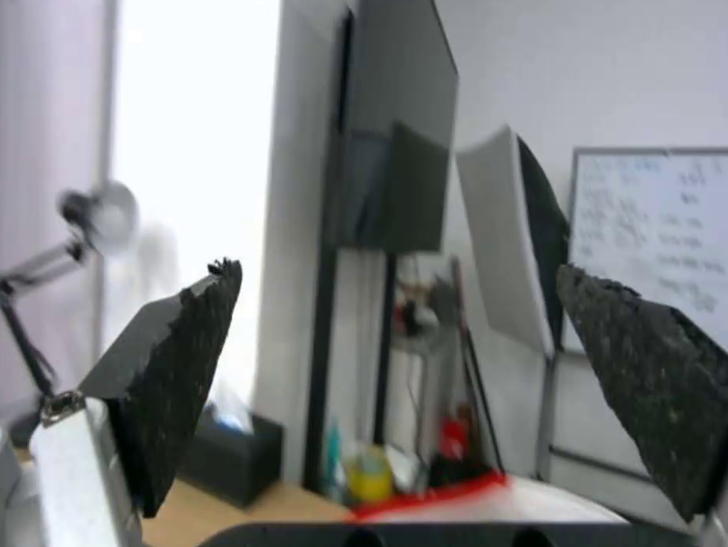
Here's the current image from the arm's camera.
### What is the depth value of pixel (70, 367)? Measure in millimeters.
Approximately 1050 mm

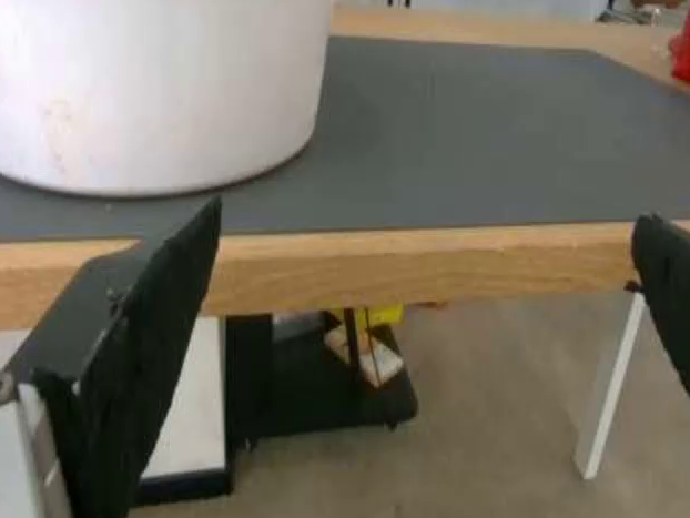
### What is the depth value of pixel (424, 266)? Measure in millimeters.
Approximately 269 mm

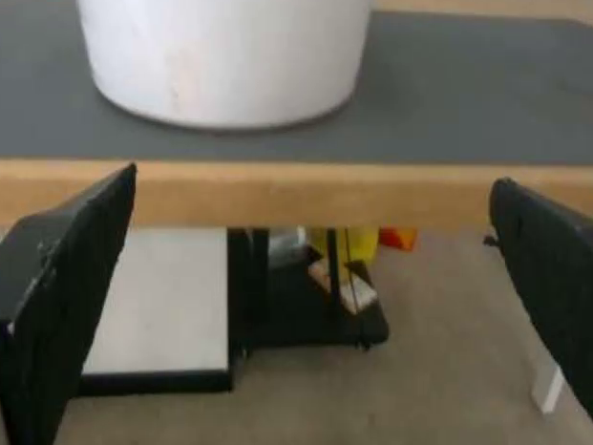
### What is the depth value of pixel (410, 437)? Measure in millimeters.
Approximately 1145 mm

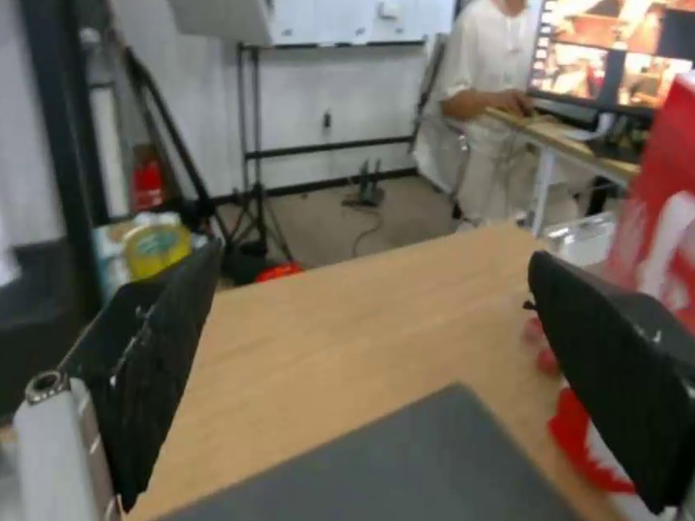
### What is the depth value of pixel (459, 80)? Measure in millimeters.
Approximately 1816 mm

